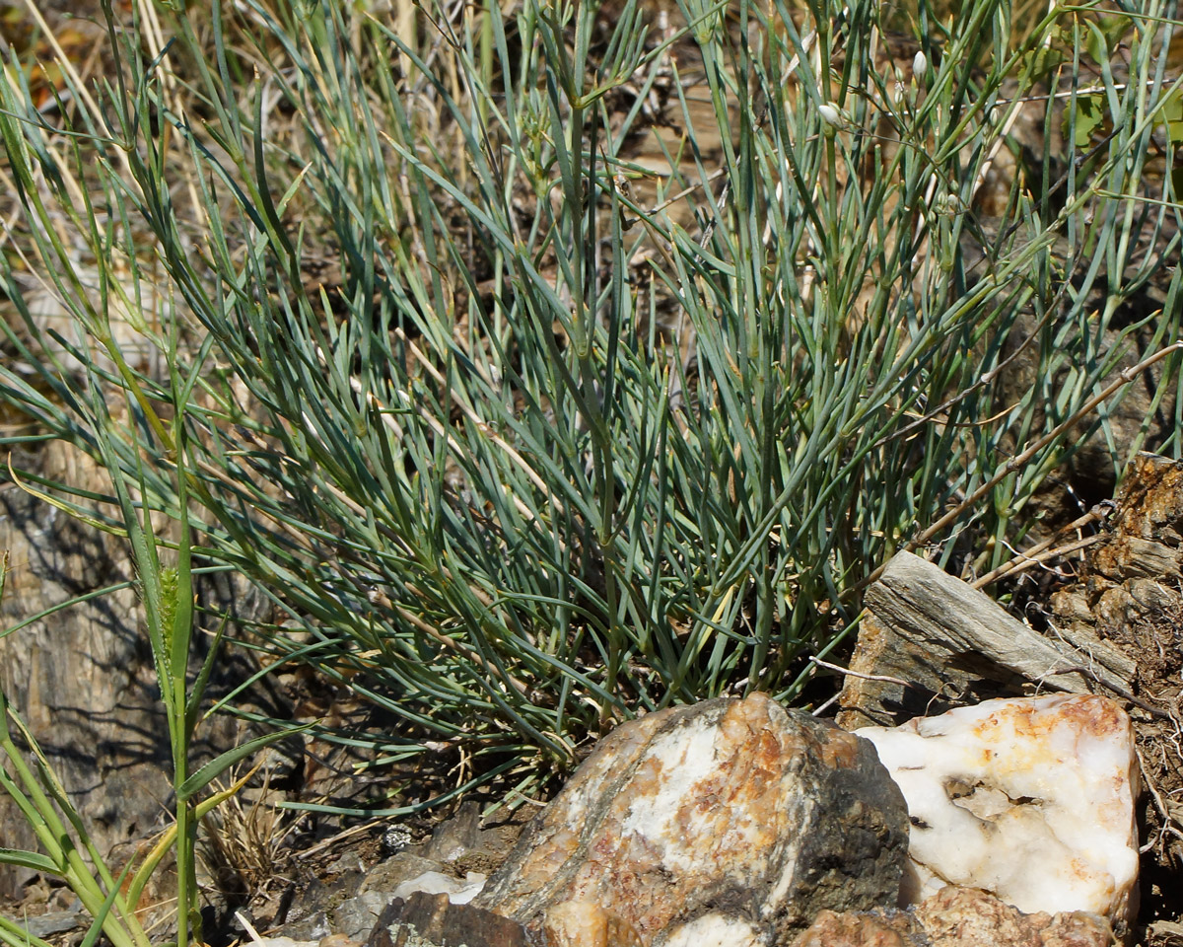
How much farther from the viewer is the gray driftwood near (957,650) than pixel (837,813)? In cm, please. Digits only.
8.1

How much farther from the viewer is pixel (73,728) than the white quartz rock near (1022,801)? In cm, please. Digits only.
20.8

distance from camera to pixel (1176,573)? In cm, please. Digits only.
52.6

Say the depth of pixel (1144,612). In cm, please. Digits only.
52.4

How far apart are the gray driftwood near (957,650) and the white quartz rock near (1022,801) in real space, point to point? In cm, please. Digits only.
6.6

